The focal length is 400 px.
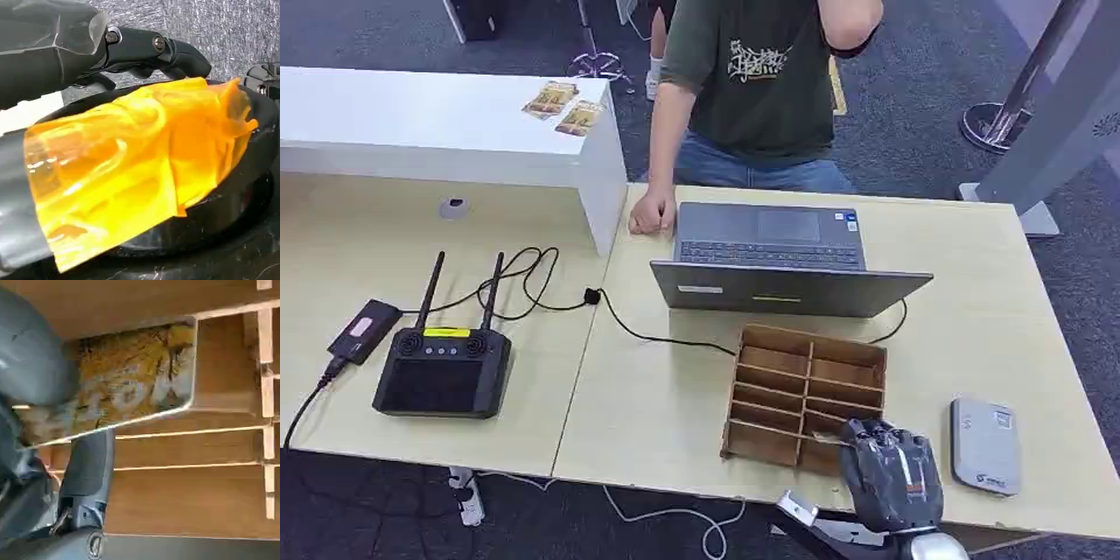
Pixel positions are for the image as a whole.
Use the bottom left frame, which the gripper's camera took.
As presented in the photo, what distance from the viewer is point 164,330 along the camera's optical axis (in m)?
0.125

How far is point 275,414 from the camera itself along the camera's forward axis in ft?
0.507

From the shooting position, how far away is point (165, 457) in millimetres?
194

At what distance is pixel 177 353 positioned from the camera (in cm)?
11.8

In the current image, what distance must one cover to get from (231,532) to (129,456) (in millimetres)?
72

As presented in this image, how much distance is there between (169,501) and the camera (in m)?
0.240

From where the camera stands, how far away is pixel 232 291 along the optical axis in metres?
0.119

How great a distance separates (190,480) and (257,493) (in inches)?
1.46

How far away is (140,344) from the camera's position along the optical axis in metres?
0.125

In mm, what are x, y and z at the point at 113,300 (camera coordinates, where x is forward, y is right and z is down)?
(132, -9, -38)

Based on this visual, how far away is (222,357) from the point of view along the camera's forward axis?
0.516 feet

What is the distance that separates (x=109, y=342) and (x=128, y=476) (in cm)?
13.7

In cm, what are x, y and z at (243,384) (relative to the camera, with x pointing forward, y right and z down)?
(15.0, 3.5, -1.2)
